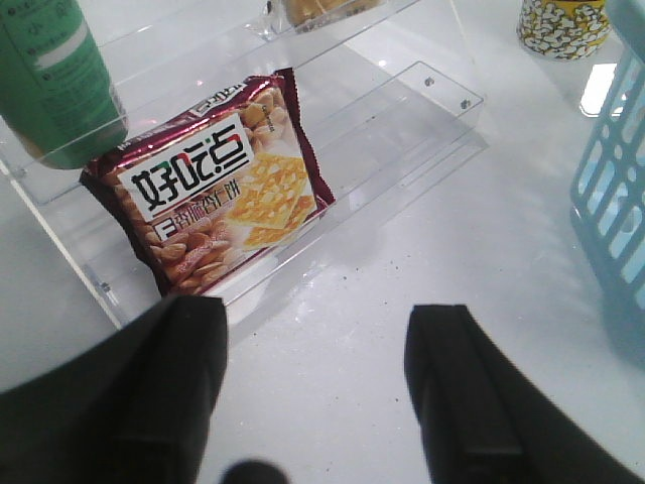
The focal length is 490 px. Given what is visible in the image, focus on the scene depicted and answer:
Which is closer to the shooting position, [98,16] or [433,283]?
[433,283]

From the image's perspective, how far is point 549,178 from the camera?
0.424m

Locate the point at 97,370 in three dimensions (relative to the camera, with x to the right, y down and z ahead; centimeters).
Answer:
(-3.6, 2.4, 8.0)

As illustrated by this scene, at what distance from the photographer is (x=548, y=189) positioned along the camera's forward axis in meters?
0.417

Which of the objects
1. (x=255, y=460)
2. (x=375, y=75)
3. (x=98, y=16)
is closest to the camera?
(x=255, y=460)

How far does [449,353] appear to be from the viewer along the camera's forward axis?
9.4 centimetres

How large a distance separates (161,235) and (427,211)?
21.3 cm

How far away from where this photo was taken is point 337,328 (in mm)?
349

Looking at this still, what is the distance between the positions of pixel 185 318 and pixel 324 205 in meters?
0.287

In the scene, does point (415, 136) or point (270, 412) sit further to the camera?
point (415, 136)

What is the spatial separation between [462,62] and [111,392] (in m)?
0.517

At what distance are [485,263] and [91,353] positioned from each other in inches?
13.14

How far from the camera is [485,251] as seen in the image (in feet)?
1.257

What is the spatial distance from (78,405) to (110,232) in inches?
14.27

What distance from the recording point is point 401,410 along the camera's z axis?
0.315 m

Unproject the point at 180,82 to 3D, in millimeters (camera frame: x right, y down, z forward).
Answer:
(-148, -143, 517)

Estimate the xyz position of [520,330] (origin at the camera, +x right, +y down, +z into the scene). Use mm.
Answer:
(136, 77, 344)

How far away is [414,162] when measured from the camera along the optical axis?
440mm

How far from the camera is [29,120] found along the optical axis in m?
0.279

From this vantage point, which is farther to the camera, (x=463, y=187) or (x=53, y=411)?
(x=463, y=187)

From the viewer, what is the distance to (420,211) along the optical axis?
1.340ft

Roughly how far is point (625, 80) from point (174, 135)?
27.0cm

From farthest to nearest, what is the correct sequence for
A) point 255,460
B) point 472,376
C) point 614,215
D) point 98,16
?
point 98,16 > point 614,215 > point 255,460 > point 472,376
